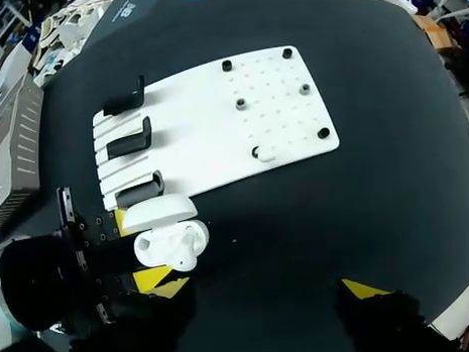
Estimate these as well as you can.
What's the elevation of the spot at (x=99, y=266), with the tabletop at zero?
It's 4.1 inches up.
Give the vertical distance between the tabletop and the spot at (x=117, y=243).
Its height is 4.2 inches.
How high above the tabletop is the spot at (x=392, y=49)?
It's 0.0 inches up.
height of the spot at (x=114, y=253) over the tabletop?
Its height is 4.1 inches.
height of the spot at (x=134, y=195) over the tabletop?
Its height is 1.3 inches.
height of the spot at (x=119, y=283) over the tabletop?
Its height is 4.0 inches.
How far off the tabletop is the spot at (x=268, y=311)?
It's 0.0 inches up.
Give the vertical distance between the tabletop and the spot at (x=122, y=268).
It's 4.1 inches up.
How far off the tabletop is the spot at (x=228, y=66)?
Its height is 0.7 inches.
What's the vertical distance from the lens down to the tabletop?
The camera is at 9.3 inches.
